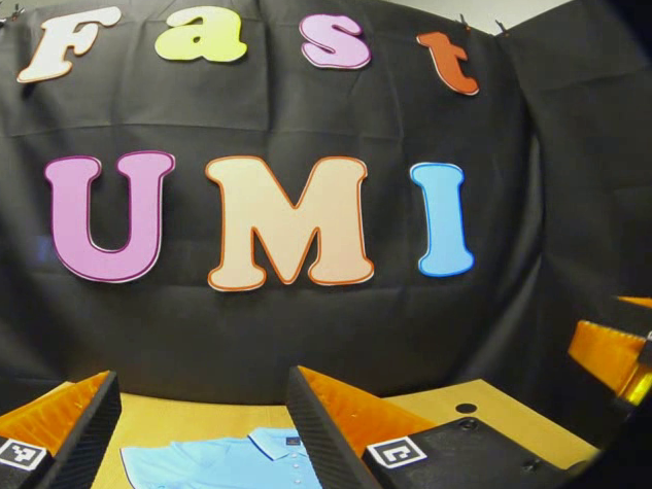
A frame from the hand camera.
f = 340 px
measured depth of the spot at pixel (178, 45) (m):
0.638
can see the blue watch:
No
